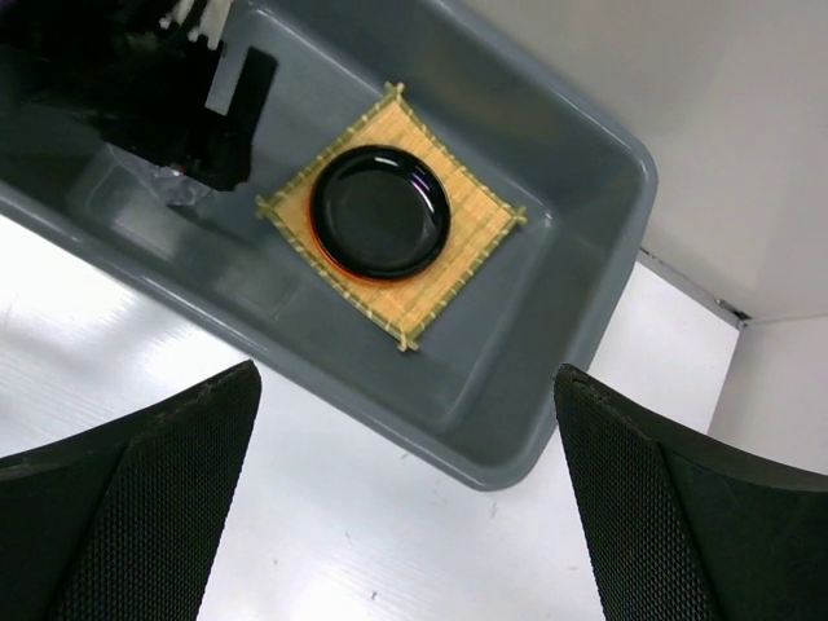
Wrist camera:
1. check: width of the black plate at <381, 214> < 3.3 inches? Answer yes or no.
no
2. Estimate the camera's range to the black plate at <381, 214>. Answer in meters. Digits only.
0.551
